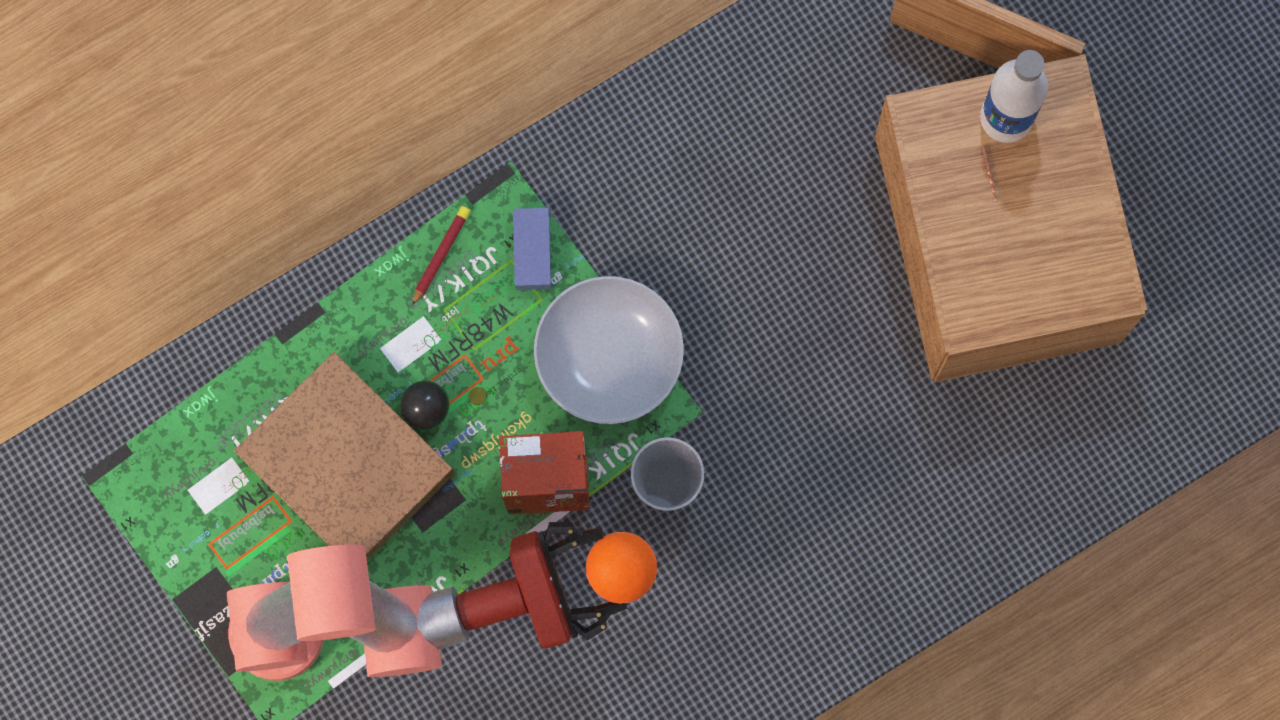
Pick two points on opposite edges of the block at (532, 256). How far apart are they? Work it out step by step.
Real span ~ 9.6 cm
Edge pixels: (531, 208), (533, 289)
Apparent span = sqrt((533 - 531)**2 + (289 - 208)**2) = 81 px
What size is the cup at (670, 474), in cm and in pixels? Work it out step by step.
Real span ~ 8.3 cm
Edge pixels: (631, 474), (703, 474)
Apparent span = 703 - 631 = 72 px
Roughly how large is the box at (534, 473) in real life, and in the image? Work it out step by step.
Real span ~ 9.4 cm
Edge pixels: (501, 475), (586, 470)
Apparent span = sqrt((586 - 501)**2 + (475 - 470)**2) = 85 px
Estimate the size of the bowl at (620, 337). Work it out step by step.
Real span ~ 17.2 cm
Edge pixels: (556, 402), (660, 297)
Apparent span = sqrt((660 - 556)**2 + (402 - 297)**2) = 148 px
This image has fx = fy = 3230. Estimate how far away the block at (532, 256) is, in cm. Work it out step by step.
Depth = focal length * real span / apparent span = 3230 * 9.6 / 81 = 382.8 cm
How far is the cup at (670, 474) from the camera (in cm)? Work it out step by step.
Depth = focal length * real span / apparent span = 3230 * 8.3 / 72 = 372.3 cm
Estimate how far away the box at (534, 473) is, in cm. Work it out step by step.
Depth = focal length * real span / apparent span = 3230 * 9.4 / 85 = 357.2 cm
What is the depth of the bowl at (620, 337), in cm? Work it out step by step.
Depth = focal length * real span / apparent span = 3230 * 17.2 / 148 = 375.4 cm
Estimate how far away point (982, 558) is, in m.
3.736
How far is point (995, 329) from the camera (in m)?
3.586
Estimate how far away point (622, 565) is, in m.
3.479
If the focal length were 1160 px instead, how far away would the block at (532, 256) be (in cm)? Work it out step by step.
Depth = focal length * real span / apparent span = 1160 * 9.6 / 81 = 137.5 cm
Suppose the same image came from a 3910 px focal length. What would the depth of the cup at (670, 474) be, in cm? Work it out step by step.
Depth = focal length * real span / apparent span = 3910 * 8.3 / 72 = 450.7 cm
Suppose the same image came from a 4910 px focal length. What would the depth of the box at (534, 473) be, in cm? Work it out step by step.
Depth = focal length * real span / apparent span = 4910 * 9.4 / 85 = 543.0 cm
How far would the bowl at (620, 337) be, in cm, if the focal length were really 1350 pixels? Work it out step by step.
Depth = focal length * real span / apparent span = 1350 * 17.2 / 148 = 156.9 cm
